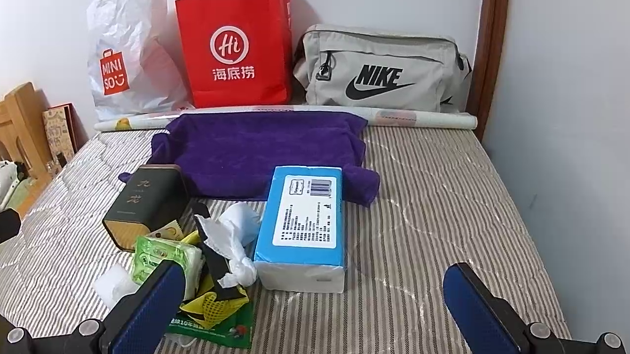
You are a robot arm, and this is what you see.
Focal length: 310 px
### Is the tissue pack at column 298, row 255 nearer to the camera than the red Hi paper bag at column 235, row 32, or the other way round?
the tissue pack

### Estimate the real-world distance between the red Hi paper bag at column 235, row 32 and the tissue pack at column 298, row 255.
48.2 cm

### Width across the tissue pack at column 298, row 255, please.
8.7 cm

